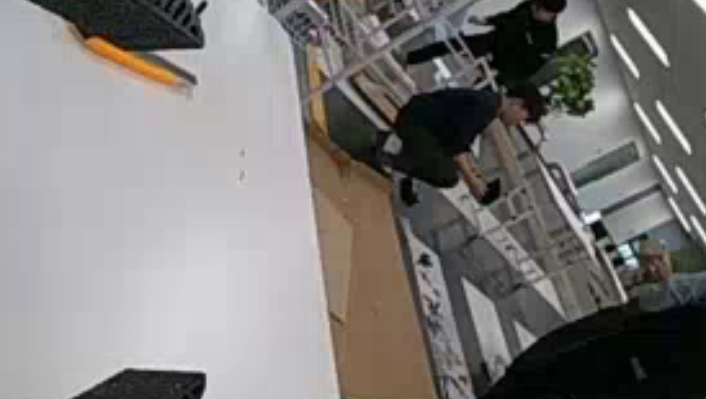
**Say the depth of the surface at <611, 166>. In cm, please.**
691.2

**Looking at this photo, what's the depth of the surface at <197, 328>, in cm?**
50.6

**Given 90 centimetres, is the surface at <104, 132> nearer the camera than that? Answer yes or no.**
yes

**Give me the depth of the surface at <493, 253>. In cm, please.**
499.3

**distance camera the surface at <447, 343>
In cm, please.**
302.1

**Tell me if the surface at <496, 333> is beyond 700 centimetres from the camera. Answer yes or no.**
no

